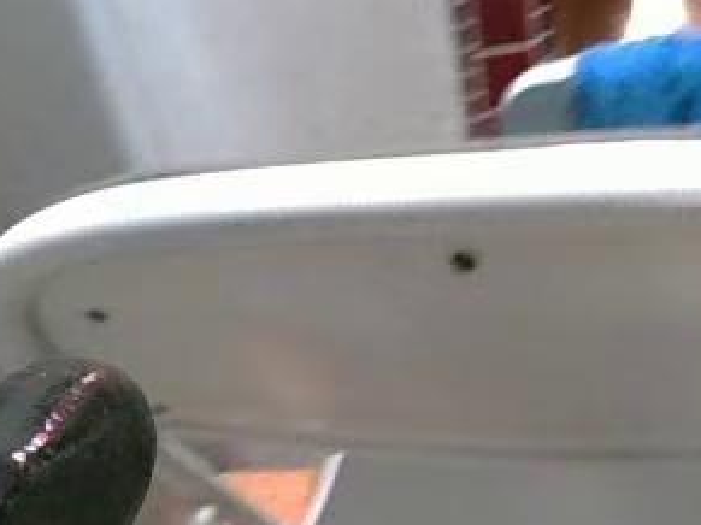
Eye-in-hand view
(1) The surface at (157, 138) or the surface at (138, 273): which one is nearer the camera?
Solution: surface at (138, 273)
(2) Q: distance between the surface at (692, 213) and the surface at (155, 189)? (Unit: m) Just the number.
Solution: 0.149
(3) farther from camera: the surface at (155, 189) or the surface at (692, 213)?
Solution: surface at (155, 189)
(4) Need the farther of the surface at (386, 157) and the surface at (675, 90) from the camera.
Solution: surface at (675, 90)
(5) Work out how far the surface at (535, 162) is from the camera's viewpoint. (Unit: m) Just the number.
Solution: 0.244
